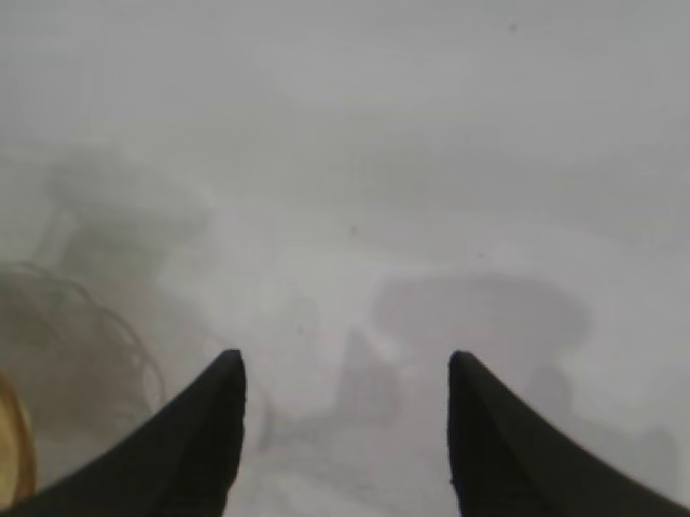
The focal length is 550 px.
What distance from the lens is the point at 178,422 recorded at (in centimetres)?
8.9

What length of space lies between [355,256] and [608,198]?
104 mm

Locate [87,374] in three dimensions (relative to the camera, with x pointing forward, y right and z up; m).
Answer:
(0.257, -0.120, -0.059)

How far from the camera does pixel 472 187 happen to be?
0.233 m

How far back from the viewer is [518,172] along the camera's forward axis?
0.756 ft

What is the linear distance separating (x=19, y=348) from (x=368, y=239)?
6.98 inches

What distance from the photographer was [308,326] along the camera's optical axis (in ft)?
0.777

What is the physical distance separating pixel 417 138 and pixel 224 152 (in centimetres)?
9.3

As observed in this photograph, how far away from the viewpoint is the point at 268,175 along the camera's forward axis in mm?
258

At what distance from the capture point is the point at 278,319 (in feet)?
0.790

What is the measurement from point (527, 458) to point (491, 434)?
1.2 cm

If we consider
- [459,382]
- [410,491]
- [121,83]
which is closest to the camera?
[459,382]

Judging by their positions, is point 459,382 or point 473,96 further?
point 473,96

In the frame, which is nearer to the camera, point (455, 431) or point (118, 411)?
point (455, 431)

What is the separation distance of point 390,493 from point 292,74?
0.191 metres

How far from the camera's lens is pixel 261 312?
24.4cm

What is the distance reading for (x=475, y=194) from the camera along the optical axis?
233 mm

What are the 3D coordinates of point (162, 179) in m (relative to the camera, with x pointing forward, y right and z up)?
(0.271, -0.091, 0.033)

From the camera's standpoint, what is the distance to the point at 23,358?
26.7 centimetres

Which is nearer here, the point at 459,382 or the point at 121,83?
the point at 459,382

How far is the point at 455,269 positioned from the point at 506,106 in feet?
0.245

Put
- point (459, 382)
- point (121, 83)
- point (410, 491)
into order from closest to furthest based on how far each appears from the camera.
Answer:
point (459, 382)
point (410, 491)
point (121, 83)

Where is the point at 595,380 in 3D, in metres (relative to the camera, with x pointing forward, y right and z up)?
(0.206, 0.091, -0.050)
